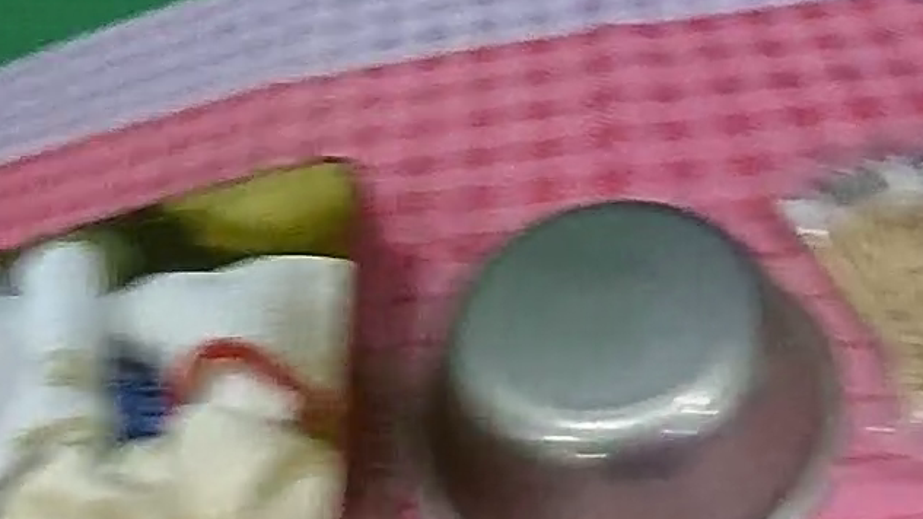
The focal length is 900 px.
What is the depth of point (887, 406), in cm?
24.2
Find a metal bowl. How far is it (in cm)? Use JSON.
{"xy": [636, 408], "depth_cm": 21.1}
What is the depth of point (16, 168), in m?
0.447
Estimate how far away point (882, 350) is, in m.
0.249
